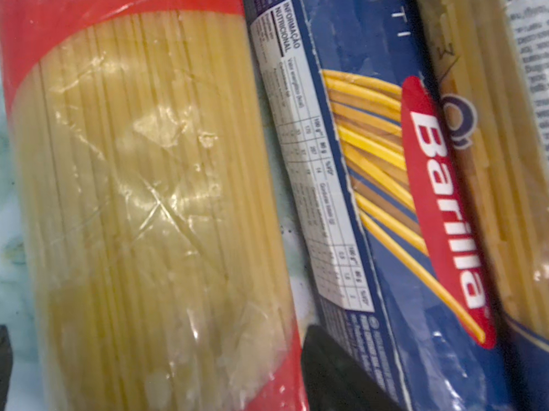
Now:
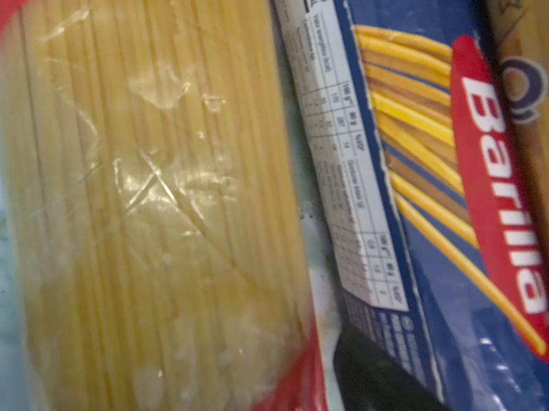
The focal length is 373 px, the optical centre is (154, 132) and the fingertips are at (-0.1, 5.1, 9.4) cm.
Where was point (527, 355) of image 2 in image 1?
[471, 344]
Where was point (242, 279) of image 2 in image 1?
[234, 291]
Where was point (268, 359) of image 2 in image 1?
[258, 360]
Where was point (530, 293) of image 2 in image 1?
[471, 291]
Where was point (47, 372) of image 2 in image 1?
[68, 382]
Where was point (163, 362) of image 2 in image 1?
[170, 367]
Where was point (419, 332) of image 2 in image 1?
[383, 329]
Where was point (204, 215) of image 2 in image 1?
[200, 237]
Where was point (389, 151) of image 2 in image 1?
[354, 175]
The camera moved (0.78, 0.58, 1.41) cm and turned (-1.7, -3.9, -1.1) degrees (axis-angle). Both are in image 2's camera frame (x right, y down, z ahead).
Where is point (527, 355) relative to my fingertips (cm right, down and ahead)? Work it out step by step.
Match in image 1: (471, 344)
Lens distortion: small
With the camera's turn undone = (471, 344) rotated by (1.7, 3.9, 1.1) degrees = (507, 349)
Disparity in x = 507 − 527 = -20 px
Pixels from centre = 507 − 154 = 353 px
Depth = (focal length × move right − pixels from centre × move ahead) ÷ disparity = (373 × 0.78 − 353 × 1.41) ÷ (-20) = (290.94 − 497.73) ÷ (-20) = -206.79 ÷ (-20) = 10.3 cm
Right of the camera ≈ 10.3 cm
Down from the camera ≈ 5.9 cm
Offset = (right, down, depth) − fingertips = (10.3, 5.9, 10.3) − (-0.1, 5.1, 9.4) = (10.4, 0.8, 0.9) cm
Is that point where the fingertips would close? no
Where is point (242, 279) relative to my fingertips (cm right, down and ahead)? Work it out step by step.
Match in image 1: (234, 291)
Lens distortion: small
With the camera's turn undone = (234, 291) rotated by (1.7, 3.9, 1.1) degrees = (257, 282)
Disparity in x = 257 − 242 = 15 px
Pixels from centre = 257 − 154 = 103 px
Depth = (focal length × move right − pixels from centre × move ahead) ÷ disparity = (373 × 0.78 − 103 × 1.41) ÷ 15 = (290.94 − 145.23) ÷ 15 = 145.71 ÷ 15 = 9.7 cm
Right of the camera ≈ 2.3 cm
Down from the camera ≈ 3.6 cm
Offset = (right, down, depth) − fingertips = (2.3, 3.6, 9.7) − (-0.1, 5.1, 9.4) = (2.4, -1.5, 0.3) cm
Is that point where the fingertips would close? maybe
